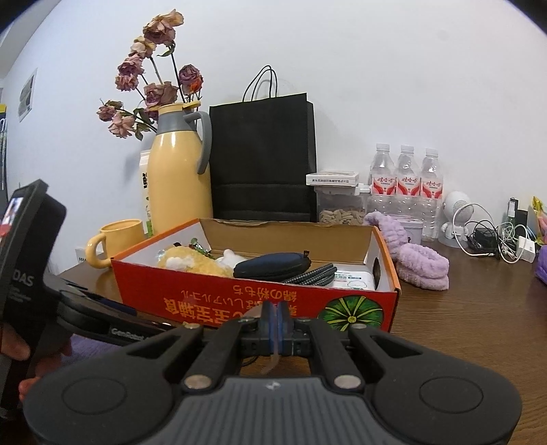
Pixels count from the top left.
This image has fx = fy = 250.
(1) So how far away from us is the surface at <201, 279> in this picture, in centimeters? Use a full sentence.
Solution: The distance between the lens and the surface at <201, 279> is 23.4cm.
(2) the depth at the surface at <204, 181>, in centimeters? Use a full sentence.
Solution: The surface at <204, 181> sits 49.1cm from the camera.
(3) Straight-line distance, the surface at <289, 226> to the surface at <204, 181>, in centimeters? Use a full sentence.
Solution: The actual distance between the surface at <289, 226> and the surface at <204, 181> is close to 20.3cm.
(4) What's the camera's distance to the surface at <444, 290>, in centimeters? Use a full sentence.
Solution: The camera sees the surface at <444, 290> at a depth of 31.2cm.
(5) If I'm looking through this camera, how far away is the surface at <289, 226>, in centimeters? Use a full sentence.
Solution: The surface at <289, 226> has a depth from the camera of 42.8cm.
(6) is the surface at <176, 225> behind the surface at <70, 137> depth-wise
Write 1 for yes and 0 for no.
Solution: 0
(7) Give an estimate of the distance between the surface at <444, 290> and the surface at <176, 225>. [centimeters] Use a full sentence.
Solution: The segment joining the surface at <444, 290> and the surface at <176, 225> has a length of 48.6cm.
